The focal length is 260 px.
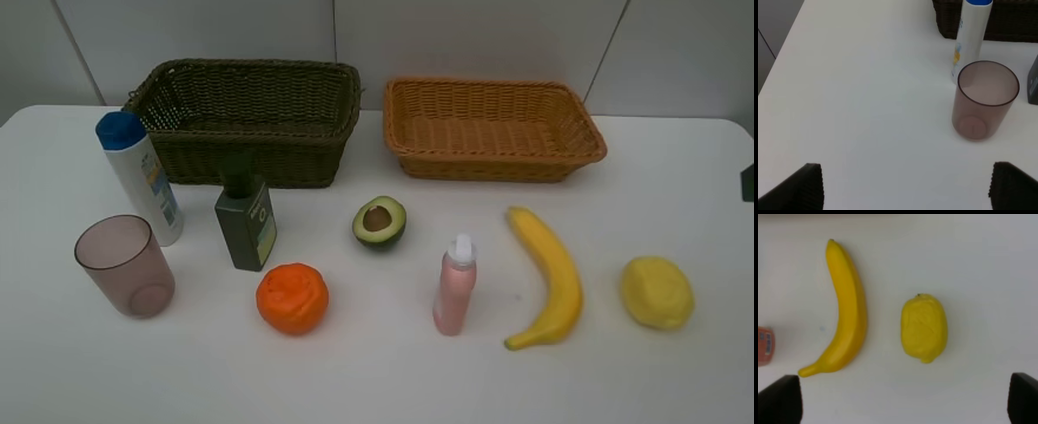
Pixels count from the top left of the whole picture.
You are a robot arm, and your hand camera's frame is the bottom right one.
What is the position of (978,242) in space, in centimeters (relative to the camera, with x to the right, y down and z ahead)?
(11.6, -11.3, 38.5)

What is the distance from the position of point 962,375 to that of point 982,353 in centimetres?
3.9

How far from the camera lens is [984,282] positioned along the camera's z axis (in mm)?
370

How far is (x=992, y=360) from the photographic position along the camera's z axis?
0.345 m

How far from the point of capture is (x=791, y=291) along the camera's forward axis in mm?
394

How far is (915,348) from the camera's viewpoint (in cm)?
30.6

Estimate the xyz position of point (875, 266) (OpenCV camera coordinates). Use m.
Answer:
(-0.033, -0.080, 0.390)

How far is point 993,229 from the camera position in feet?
1.271

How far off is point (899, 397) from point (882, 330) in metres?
0.092

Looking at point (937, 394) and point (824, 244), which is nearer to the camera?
point (937, 394)

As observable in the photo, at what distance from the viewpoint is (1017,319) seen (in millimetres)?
354

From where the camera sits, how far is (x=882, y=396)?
34.8 cm

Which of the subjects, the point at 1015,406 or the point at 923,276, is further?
the point at 923,276

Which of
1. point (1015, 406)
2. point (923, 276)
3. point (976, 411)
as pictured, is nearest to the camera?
point (1015, 406)

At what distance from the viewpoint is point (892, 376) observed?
1.154 feet

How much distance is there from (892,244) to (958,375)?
0.210 m

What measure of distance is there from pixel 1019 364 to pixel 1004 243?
171 mm
